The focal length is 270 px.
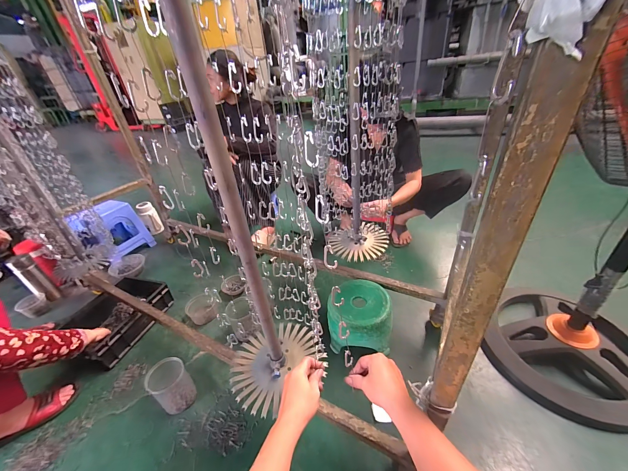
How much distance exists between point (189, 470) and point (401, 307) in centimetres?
84.8

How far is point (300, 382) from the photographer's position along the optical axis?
0.45m

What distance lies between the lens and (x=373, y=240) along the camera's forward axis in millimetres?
929

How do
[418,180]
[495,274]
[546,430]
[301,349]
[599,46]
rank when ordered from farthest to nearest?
[418,180] > [546,430] > [301,349] > [495,274] > [599,46]

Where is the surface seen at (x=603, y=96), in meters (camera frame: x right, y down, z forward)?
(0.532, -0.255, 0.488)

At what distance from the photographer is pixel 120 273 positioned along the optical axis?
1.34 metres

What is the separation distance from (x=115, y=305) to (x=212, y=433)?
2.439 ft

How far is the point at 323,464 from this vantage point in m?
0.66

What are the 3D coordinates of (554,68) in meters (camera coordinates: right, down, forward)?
(0.134, -0.093, 0.149)

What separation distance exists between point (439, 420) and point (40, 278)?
65.91 inches

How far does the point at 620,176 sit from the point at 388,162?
0.46 metres

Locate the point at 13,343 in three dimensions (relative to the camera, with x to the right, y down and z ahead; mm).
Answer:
(-750, 270, 664)

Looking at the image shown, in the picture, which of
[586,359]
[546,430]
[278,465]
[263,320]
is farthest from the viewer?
[586,359]

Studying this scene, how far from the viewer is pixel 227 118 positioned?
40.2cm

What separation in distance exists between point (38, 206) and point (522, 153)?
1.30 metres

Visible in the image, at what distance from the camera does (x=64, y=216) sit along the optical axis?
0.88 meters

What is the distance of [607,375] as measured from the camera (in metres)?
0.74

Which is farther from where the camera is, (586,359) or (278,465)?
(586,359)

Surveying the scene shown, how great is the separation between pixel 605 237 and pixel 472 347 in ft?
2.50

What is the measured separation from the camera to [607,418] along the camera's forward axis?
0.71 metres

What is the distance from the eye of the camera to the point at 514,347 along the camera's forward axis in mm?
893

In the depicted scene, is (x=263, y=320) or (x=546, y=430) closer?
(x=263, y=320)
